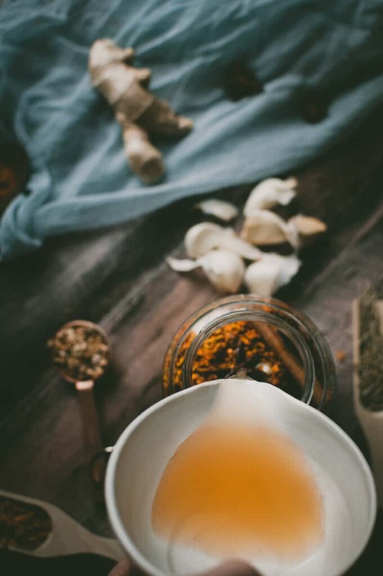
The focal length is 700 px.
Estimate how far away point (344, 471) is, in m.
0.295
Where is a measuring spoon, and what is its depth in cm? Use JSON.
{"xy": [87, 392], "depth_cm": 42.7}
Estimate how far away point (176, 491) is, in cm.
31.1
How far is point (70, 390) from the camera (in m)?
0.439
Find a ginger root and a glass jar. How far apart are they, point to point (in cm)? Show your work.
Ginger root: at (134, 106), depth ≈ 44.2 cm
Glass jar: at (250, 348), depth ≈ 38.7 cm
Gap in the image plane ≈ 16.2 cm
Depth gap = 44.2 − 38.7 = 5.5 cm
Total distance = √(gap in the image plane² + depth gap²) = √(16.2² + 5.5²) = 17.1 cm
